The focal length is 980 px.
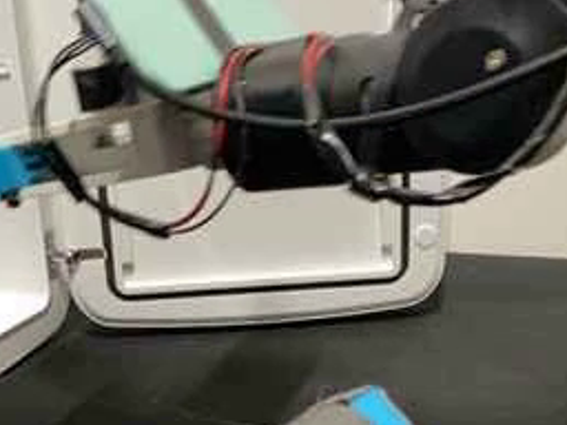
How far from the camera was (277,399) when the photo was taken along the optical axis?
1.903 ft

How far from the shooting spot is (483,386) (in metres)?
0.59

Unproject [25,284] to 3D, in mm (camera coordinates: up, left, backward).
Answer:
(-50, 182, -686)

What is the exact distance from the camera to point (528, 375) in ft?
1.99

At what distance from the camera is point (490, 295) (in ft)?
2.45

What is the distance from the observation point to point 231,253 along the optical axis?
69.7 centimetres

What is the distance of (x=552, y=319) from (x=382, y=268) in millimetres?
122

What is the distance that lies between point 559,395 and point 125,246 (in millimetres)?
301

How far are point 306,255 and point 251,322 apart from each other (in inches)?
2.42

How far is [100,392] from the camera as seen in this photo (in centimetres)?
59.4

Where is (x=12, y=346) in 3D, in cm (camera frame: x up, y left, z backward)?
(-8.8, 17.9, -63.8)

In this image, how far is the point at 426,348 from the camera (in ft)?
2.13

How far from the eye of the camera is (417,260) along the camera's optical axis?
0.70 meters

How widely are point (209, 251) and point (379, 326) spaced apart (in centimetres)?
13.1

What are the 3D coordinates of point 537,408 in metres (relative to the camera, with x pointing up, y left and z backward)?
(-0.110, -0.142, -0.558)

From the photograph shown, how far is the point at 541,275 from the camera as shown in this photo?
31.11 inches

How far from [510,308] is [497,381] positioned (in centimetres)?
13.3
